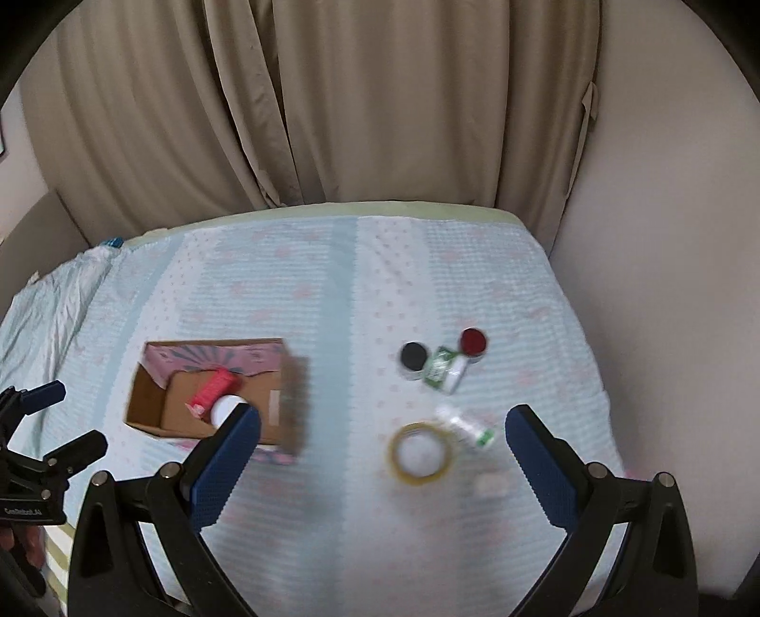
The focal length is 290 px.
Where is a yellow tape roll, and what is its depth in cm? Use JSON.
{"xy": [420, 450], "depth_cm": 40.1}
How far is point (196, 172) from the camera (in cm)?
71.4
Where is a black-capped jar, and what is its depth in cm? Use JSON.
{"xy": [412, 358], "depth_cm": 45.6}
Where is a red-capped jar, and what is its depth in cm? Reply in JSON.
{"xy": [473, 343], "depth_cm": 47.1}
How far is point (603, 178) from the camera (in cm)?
53.3
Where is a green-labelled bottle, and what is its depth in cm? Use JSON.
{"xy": [467, 428], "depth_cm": 38.8}
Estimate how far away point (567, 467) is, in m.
0.063
